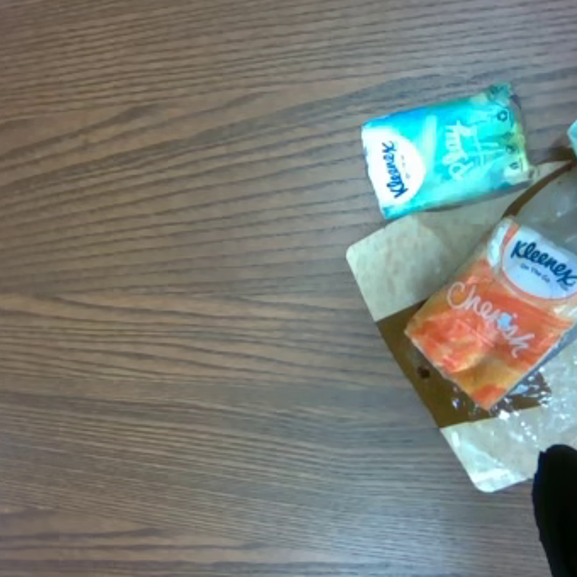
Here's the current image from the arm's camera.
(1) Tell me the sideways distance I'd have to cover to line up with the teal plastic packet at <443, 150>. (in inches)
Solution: right by 3.2 in
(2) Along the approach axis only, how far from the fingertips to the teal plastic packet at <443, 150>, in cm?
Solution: approx. 19.2 cm
